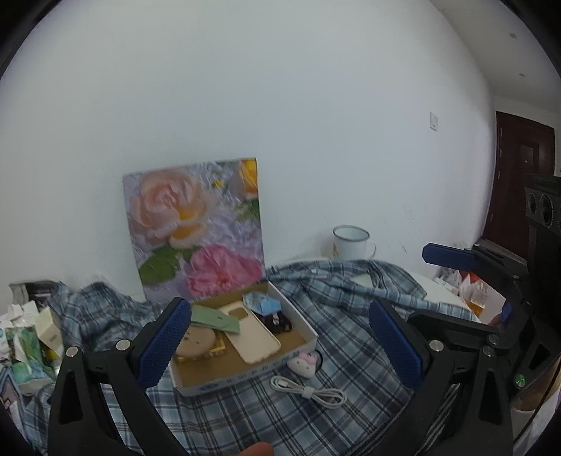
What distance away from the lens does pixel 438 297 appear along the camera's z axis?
0.423 metres

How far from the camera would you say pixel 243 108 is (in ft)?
1.404

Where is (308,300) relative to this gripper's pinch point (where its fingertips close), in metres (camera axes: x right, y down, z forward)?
(0.061, 0.106, 0.325)

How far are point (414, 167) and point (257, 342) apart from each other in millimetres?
925

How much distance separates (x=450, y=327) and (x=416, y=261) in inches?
49.59

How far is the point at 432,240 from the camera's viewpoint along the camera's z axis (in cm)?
111.7

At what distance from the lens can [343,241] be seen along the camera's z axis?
1.817 ft

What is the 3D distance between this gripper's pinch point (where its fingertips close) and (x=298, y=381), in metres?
0.241

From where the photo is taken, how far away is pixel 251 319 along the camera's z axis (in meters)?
0.401

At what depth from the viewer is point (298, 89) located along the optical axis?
0.465 meters

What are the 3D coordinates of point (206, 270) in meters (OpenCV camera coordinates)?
(-0.165, 0.075, 0.454)

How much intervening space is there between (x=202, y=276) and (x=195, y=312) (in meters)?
0.114

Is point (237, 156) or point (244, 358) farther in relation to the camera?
point (237, 156)

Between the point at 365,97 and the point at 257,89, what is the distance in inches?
14.87

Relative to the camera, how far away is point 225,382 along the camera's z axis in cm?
25.4

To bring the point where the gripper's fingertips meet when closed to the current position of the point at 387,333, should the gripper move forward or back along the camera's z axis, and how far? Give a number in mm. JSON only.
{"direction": "back", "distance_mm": 48}

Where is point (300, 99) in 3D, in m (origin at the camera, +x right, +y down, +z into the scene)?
(0.052, -0.357, 0.478)

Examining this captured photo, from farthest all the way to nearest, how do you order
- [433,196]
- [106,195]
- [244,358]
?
1. [433,196]
2. [106,195]
3. [244,358]

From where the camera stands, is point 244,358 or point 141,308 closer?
point 244,358

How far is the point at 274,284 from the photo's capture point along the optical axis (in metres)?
0.499

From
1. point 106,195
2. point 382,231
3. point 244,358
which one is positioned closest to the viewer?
point 244,358

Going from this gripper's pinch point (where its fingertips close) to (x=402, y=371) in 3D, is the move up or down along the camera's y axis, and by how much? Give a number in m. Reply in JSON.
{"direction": "down", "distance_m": 0.019}

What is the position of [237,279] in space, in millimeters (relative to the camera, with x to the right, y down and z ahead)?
(-101, 100, 485)

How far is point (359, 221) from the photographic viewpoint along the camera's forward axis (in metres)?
0.729

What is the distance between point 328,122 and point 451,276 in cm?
160.4

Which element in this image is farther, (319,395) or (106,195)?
(106,195)

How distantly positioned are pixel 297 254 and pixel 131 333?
0.498 meters
